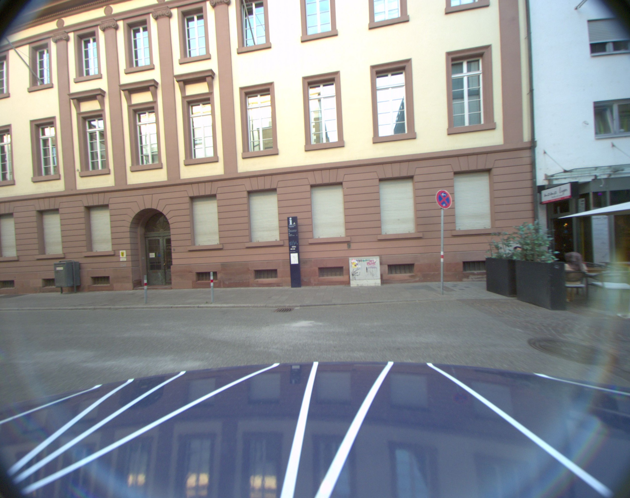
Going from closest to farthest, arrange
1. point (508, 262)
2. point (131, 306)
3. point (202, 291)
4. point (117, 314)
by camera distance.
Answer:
point (508, 262)
point (117, 314)
point (131, 306)
point (202, 291)

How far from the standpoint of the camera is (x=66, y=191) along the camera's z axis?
10440 mm

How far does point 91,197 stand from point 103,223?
1.26 m

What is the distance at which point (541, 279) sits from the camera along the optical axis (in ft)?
15.6

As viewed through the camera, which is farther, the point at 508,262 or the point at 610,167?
the point at 610,167

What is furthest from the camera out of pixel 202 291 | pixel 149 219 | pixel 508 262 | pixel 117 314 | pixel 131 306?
pixel 149 219

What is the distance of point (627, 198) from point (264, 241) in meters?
13.0

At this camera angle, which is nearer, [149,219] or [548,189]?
[548,189]

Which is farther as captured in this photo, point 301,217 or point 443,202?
point 301,217

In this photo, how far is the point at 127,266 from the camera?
33.2 ft

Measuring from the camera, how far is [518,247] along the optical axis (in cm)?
527

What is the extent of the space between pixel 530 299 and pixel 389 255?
4.16 meters

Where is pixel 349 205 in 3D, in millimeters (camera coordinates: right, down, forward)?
(1304, -1817, 8668)

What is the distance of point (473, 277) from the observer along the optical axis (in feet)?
26.4

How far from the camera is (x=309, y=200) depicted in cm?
885

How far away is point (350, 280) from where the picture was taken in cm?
833

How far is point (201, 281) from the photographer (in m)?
9.80

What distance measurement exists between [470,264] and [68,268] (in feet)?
55.7

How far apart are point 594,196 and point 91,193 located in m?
20.4

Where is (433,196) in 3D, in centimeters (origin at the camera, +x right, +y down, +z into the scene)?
(436, -203, 823)

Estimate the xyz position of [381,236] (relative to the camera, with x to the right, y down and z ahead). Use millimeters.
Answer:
(2567, -585, 8695)

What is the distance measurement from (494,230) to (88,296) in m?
17.0

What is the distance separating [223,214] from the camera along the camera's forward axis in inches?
370
